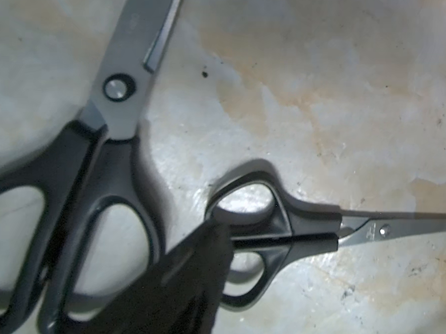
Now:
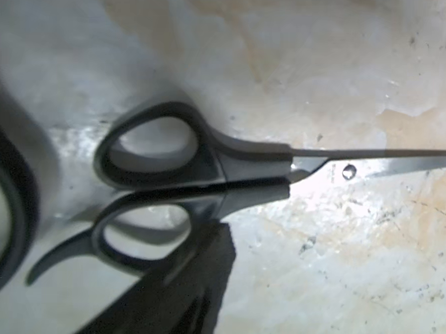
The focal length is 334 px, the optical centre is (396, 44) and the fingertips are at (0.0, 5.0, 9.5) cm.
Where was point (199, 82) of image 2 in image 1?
[277, 156]
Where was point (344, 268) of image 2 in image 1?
[377, 315]
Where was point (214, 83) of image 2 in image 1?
[288, 156]
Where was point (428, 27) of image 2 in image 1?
out of view
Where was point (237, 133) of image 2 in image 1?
[301, 196]
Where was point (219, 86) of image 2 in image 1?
[291, 159]
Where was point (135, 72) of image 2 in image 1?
[235, 149]
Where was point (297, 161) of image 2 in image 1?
[345, 220]
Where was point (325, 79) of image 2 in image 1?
[370, 153]
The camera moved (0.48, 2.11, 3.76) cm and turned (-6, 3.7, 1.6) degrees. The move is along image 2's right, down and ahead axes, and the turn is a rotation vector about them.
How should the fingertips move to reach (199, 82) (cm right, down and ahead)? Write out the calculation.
Match in image 1: (277, 156)
Lens distortion: small
Without the rotation = (277, 156) rotated by (6, -3.7, -1.6) degrees = (259, 124)
Parallax in x = 259 - 199 = 60 px
Pixels from centre = 259 - 396 = -137 px
Depth = (focal length × move right - pixels from centre × move ahead) / parallax = (334 × 0.48 - (-137) × 3.76) / 60 = (160.32 - (-515.12)) / 60 = 675.44 / 60 = 11.3 cm
Right of the camera = (x - centre x) × depth / focal length = (199 - 396) × 11.3 / 334 = -6.7 cm
Down from the camera = (y - centre y) × depth / focal length = (82 - 44) × 11.3 / 334 = 1.3 cm
Offset = (right, down, depth) - fingertips = (-6.7, 1.3, 11.3) - (0.0, 5.0, 9.5) = (-6.7, -3.7, 1.8) cm
Between the fingers? no
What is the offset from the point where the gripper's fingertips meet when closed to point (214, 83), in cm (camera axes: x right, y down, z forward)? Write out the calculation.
Match in image 1: (288, 156)
Lens distortion: small
Without the rotation = (288, 156) rotated by (6, -3.7, -1.6) degrees = (270, 124)
Parallax in x = 270 - 214 = 56 px
Pixels from centre = 270 - 396 = -126 px
Depth = (focal length × move right - pixels from centre × move ahead) / parallax = (334 × 0.48 - (-126) × 3.76) / 56 = (160.32 - (-473.76)) / 56 = 634.08 / 56 = 11.3 cm
Right of the camera = (x - centre x) × depth / focal length = (214 - 396) × 11.3 / 334 = -6.2 cm
Down from the camera = (y - centre y) × depth / focal length = (83 - 44) × 11.3 / 334 = 1.3 cm
Offset = (right, down, depth) - fingertips = (-6.2, 1.3, 11.3) - (0.0, 5.0, 9.5) = (-6.2, -3.7, 1.8) cm
Between the fingers? no
